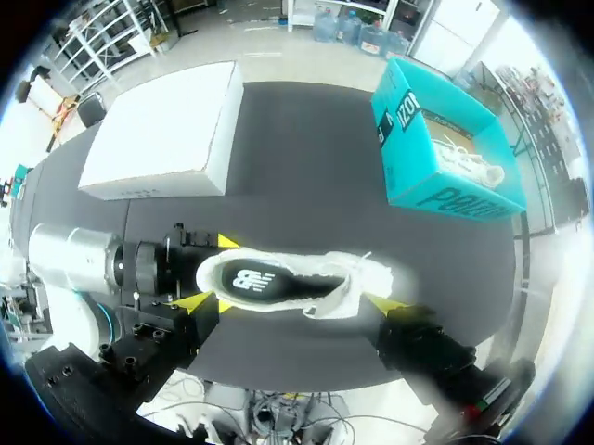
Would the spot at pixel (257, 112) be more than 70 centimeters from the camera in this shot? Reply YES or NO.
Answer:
NO.
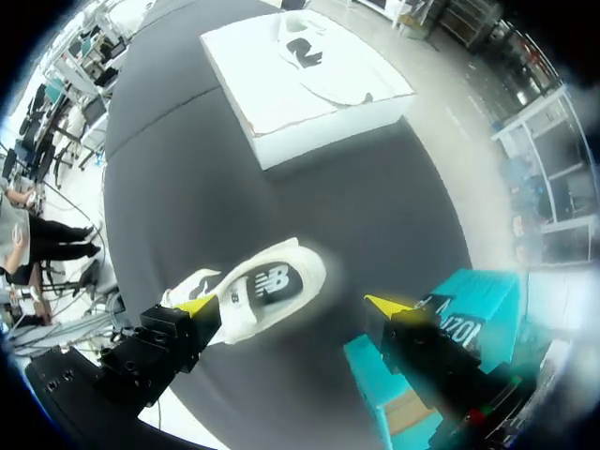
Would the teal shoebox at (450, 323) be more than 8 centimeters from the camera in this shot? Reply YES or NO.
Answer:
YES.
